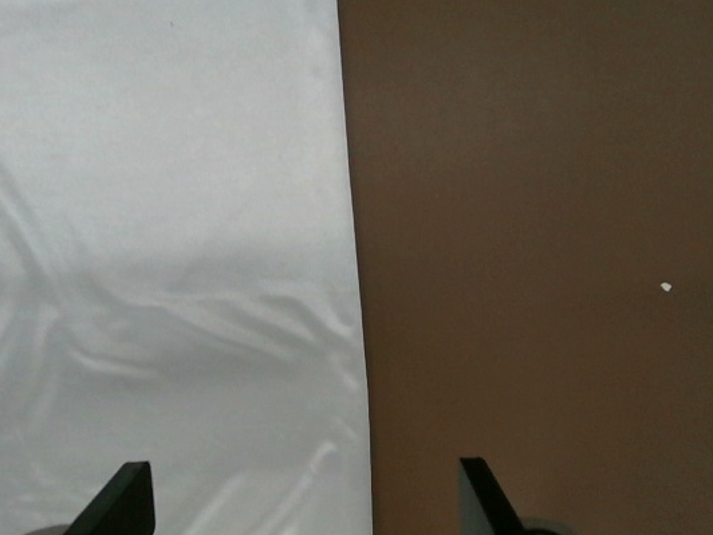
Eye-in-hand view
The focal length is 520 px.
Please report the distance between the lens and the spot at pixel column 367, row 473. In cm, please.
53.9 centimeters
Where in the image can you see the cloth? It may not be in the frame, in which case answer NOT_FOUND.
column 123, row 221
